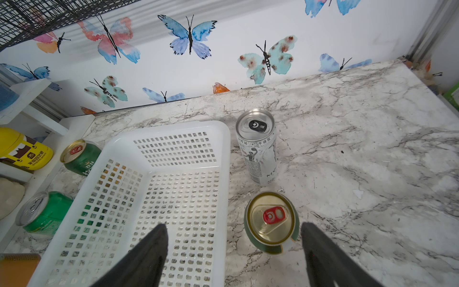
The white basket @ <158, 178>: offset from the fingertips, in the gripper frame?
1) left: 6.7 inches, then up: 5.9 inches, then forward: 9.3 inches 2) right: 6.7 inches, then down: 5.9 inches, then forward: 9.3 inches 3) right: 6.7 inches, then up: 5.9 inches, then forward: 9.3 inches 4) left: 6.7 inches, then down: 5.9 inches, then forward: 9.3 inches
4)
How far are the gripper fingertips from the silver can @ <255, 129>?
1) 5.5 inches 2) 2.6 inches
1)
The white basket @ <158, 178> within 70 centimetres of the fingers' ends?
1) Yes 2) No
1)
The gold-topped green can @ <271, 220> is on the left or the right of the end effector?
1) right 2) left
1)
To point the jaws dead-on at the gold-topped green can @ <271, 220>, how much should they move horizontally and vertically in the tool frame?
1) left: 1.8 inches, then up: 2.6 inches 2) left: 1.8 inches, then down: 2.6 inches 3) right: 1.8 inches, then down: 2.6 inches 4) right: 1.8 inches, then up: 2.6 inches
3)
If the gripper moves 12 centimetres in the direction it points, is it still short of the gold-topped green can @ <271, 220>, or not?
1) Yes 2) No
2)
